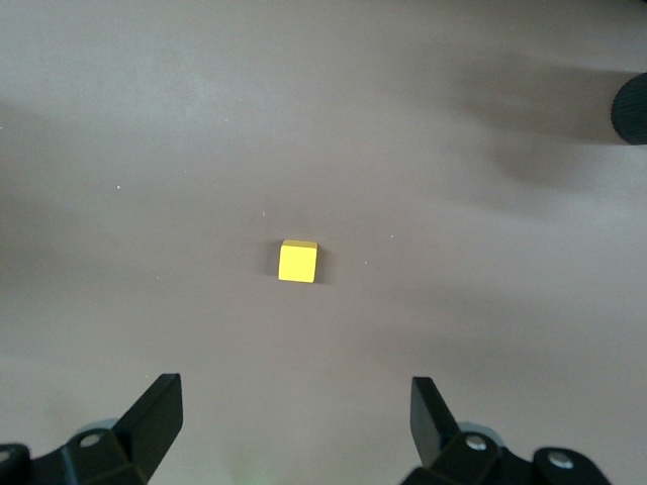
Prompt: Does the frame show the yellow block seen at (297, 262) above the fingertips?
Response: yes

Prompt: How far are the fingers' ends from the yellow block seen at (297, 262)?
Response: about 39.0 cm

